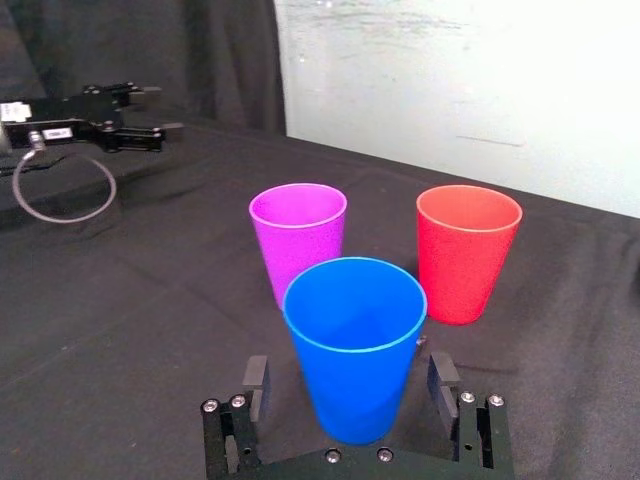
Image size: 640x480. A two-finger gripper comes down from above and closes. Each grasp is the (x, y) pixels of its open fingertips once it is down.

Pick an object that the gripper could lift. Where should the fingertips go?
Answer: [[266, 342], [443, 347]]

